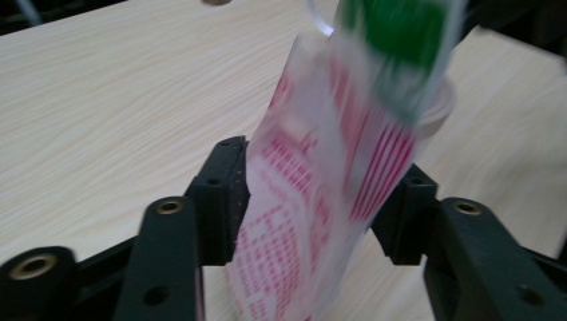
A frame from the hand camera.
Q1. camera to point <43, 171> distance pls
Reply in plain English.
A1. The distance from the camera to point <43, 171> comes out to 246 mm.

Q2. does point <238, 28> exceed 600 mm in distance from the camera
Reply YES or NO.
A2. NO

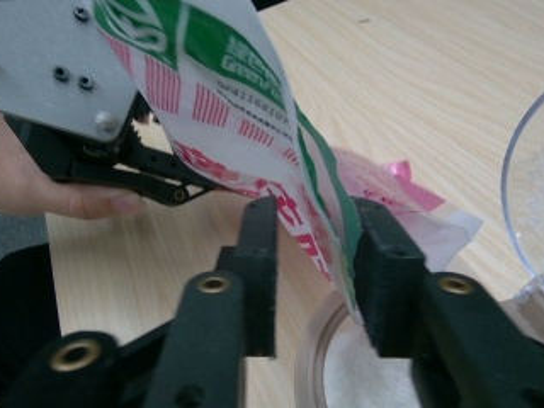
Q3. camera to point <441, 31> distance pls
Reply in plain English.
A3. The distance from the camera to point <441, 31> comes out to 391 mm.

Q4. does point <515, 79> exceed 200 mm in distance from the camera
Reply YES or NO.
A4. YES

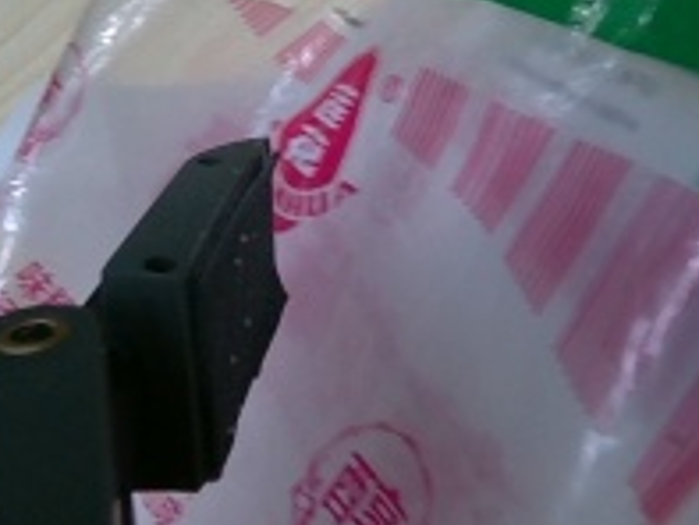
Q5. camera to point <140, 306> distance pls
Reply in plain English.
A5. The distance from the camera to point <140, 306> comes out to 74 mm.

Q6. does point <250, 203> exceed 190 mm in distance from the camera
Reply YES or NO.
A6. NO

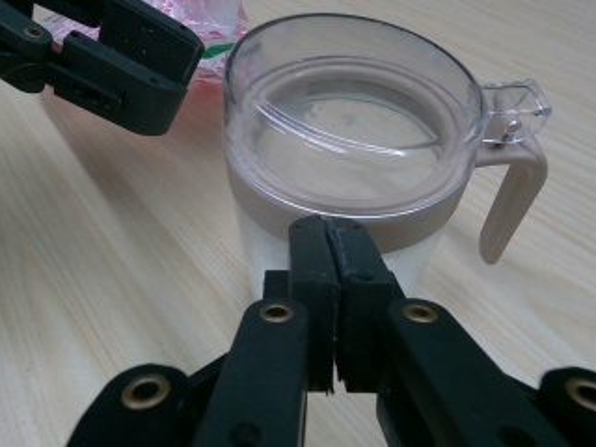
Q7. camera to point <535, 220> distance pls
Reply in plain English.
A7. The distance from the camera to point <535, 220> comes out to 224 mm.

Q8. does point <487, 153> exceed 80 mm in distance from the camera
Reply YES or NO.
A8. YES

